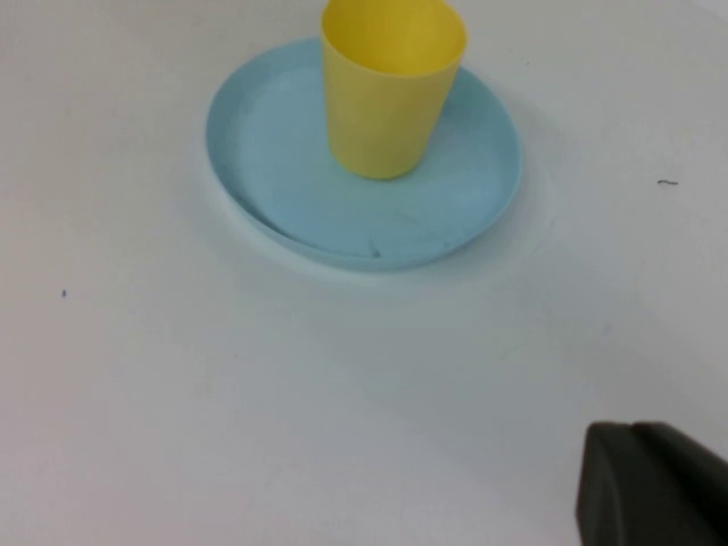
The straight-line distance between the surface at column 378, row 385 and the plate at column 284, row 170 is 0.141 metres.
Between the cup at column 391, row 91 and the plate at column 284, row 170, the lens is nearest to the cup.
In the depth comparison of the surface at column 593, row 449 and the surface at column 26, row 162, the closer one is the surface at column 593, row 449.
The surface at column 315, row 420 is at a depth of 0.315 metres.
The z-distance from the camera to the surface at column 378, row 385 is 0.327 metres.
